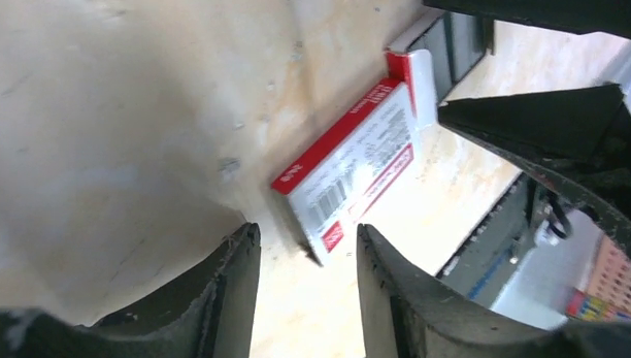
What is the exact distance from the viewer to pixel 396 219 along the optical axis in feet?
0.747

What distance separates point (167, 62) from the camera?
4.30 inches

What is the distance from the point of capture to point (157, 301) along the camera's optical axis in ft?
0.273

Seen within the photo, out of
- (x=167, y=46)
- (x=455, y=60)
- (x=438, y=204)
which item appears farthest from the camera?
(x=438, y=204)

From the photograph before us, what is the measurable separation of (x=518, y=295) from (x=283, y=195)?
420 mm

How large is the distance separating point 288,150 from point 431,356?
10.0cm

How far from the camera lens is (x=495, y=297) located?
40.9cm

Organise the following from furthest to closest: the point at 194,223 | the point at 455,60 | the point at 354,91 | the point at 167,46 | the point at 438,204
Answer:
the point at 438,204 → the point at 455,60 → the point at 354,91 → the point at 194,223 → the point at 167,46

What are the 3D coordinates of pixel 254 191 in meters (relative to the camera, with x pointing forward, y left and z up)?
(0.147, 0.020, -0.004)

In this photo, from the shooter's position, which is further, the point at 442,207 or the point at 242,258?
the point at 442,207

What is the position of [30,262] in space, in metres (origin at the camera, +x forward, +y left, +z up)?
(0.101, 0.066, -0.019)

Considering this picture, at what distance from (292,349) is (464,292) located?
19.7 cm

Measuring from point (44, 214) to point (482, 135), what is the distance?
0.170 metres

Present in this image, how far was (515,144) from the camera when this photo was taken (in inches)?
7.46

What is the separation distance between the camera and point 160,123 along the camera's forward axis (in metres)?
0.113

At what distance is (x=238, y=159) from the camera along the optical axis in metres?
0.137

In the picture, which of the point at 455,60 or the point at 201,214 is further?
the point at 455,60

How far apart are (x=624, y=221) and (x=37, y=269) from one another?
0.599 ft

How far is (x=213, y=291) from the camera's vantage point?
89mm

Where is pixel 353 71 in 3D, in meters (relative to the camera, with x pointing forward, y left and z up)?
(0.164, -0.014, 0.039)

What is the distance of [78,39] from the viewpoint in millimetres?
93

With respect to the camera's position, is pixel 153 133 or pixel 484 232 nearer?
pixel 153 133

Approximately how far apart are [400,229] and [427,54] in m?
0.097
